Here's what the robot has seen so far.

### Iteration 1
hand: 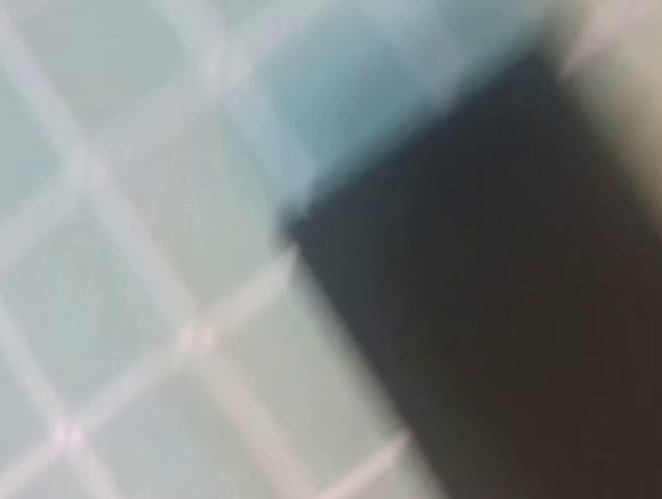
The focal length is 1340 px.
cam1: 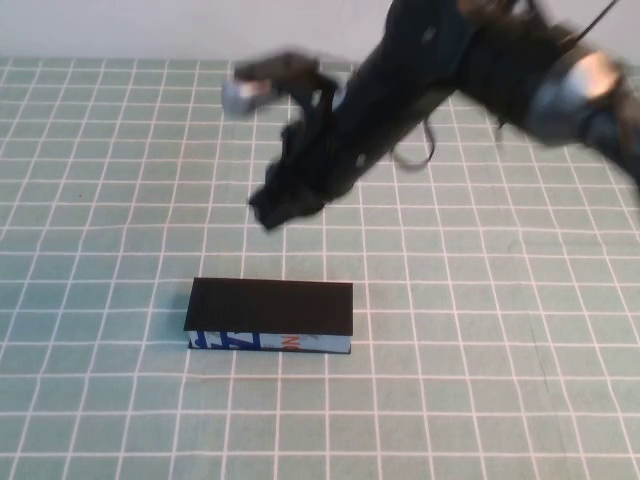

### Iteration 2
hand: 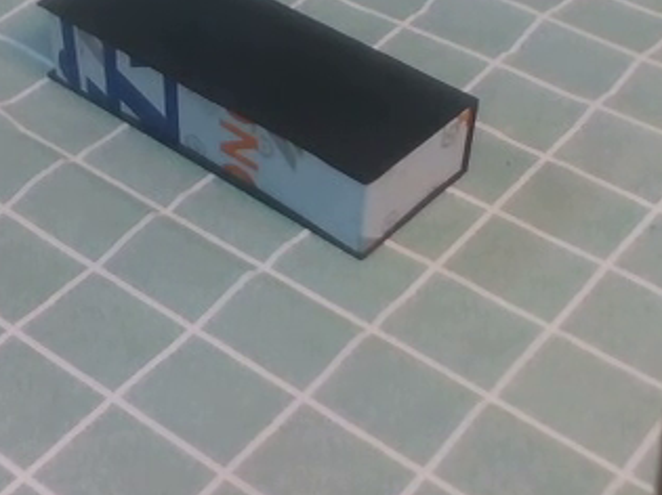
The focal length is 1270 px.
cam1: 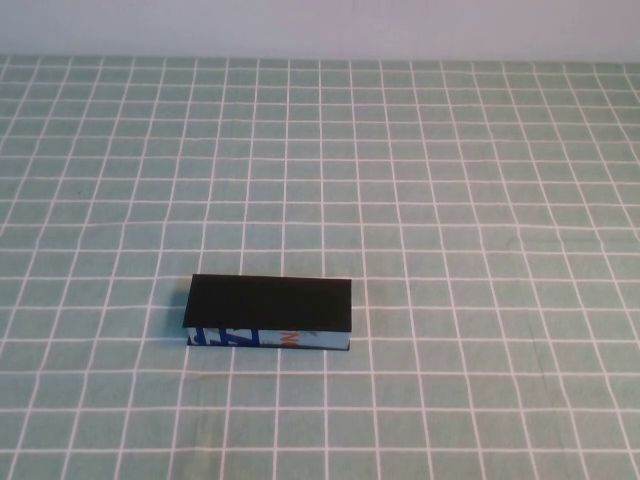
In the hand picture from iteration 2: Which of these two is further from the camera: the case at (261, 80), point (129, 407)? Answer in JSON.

{"value": "case at (261, 80)"}

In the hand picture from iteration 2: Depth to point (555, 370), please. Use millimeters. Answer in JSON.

{"value_mm": 464}

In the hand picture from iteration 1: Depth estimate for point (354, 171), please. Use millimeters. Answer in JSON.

{"value_mm": 339}

